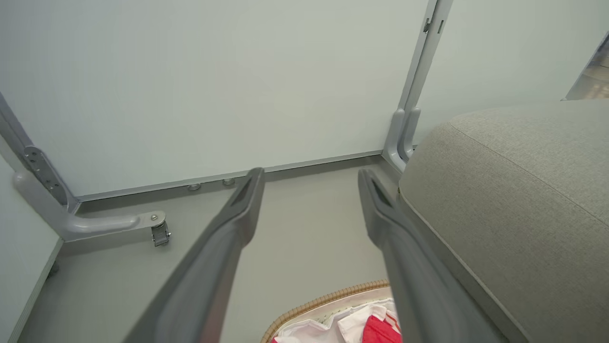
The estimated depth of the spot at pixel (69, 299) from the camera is 472 mm.
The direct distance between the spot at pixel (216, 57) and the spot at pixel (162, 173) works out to 358 mm.
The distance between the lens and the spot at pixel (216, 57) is 517 mm.
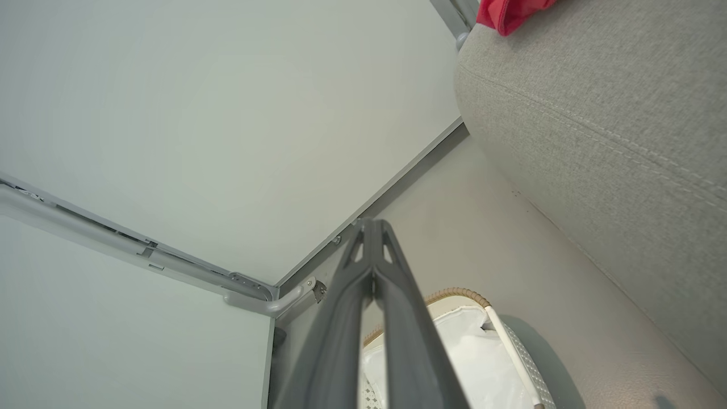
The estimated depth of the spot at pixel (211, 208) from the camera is 811 mm.
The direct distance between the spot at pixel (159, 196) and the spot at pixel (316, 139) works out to 474 mm.
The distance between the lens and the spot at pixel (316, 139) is 723 mm.
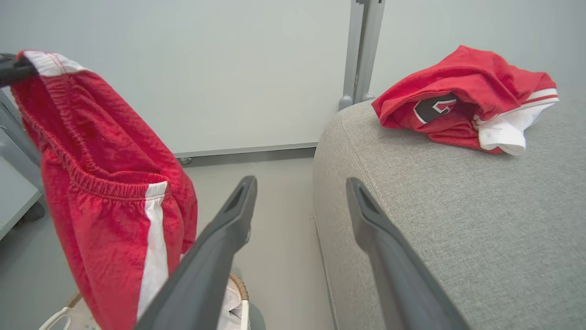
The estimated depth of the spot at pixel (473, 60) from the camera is 223 mm.
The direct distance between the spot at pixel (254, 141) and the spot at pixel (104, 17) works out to 480 mm.
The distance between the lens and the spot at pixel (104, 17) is 498 mm.
